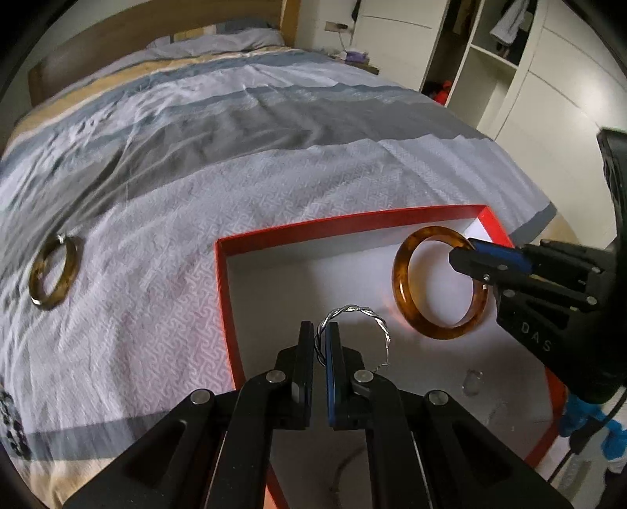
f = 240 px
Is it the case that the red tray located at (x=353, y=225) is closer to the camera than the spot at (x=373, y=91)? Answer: Yes
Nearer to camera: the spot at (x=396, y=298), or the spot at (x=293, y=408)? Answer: spot at (x=293, y=408)
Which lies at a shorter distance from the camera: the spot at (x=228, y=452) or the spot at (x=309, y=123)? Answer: spot at (x=228, y=452)
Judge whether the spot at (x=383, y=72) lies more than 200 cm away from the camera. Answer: No
